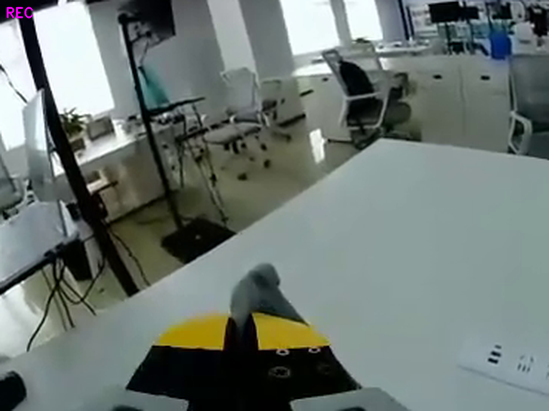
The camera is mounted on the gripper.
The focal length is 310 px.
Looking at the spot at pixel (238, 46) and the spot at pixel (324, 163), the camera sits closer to the spot at pixel (324, 163).
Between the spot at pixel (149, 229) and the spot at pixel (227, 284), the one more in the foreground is the spot at pixel (227, 284).
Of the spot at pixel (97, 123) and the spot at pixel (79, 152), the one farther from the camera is the spot at pixel (97, 123).
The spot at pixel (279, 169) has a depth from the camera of 9.3 feet.
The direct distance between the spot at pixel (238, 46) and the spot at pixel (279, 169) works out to 7.0 feet.
